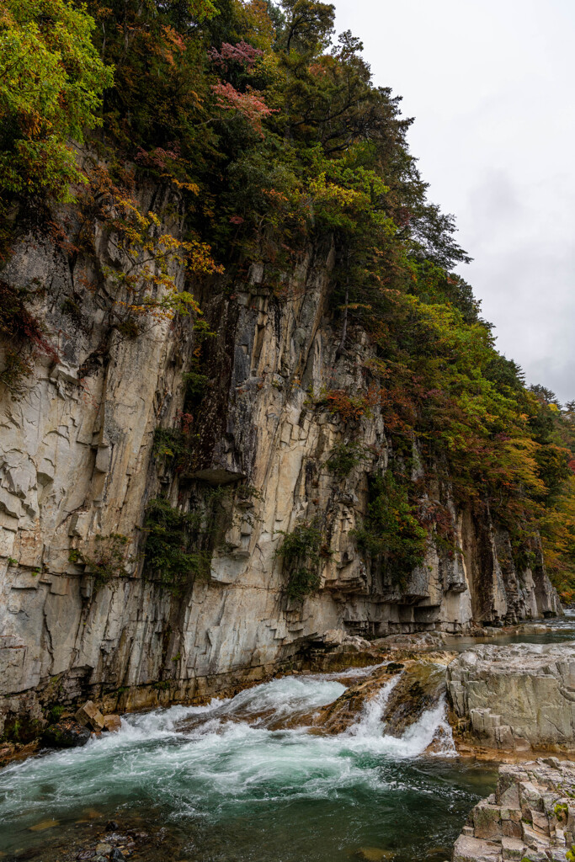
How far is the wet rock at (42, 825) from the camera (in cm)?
646.5
